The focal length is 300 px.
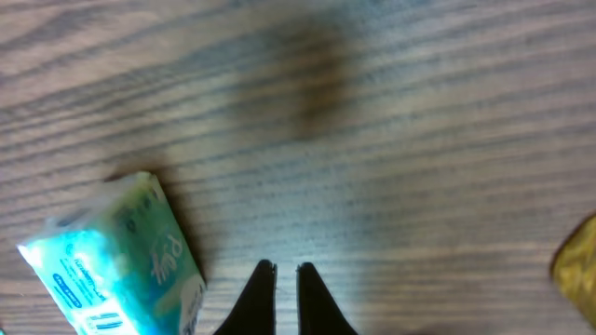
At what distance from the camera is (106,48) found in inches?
4.53

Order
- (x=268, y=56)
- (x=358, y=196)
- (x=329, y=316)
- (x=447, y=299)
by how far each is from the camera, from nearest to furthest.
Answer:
(x=329, y=316) → (x=268, y=56) → (x=358, y=196) → (x=447, y=299)

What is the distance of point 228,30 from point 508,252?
0.162m

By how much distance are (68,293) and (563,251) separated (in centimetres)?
20.7

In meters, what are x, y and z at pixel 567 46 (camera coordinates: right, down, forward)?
(0.099, -0.044, 0.109)

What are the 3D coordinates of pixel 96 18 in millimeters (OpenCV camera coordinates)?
(-74, -55, 111)

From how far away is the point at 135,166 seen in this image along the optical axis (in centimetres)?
13.4

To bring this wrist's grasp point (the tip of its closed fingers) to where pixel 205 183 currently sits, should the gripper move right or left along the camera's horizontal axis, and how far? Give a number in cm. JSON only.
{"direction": "left", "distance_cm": 4.0}

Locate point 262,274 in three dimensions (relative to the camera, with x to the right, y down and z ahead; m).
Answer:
(-0.009, 0.029, 0.081)

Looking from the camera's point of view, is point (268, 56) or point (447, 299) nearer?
point (268, 56)

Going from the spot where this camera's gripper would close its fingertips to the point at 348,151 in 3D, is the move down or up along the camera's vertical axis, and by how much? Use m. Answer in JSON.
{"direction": "up", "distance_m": 0.041}

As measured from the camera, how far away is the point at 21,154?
13.4 centimetres

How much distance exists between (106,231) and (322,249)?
9.3 cm

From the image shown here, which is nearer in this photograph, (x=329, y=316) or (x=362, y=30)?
(x=329, y=316)

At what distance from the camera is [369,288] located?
157 mm

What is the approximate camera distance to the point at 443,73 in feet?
0.375

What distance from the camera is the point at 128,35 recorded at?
0.113 meters

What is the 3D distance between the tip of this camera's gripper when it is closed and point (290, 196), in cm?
4.7

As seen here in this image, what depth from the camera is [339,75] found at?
0.116 meters

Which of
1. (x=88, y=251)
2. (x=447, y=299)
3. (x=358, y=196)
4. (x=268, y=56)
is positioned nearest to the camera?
(x=88, y=251)

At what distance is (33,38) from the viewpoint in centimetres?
11.5

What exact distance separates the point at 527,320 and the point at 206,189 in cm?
18.3

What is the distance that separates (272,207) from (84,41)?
10.0 cm

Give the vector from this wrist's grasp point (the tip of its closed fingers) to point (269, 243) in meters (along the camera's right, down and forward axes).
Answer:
(-0.012, 0.003, 0.053)

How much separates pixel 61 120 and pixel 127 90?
0.111 ft

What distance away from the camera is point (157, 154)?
0.131 meters

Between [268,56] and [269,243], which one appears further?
[269,243]
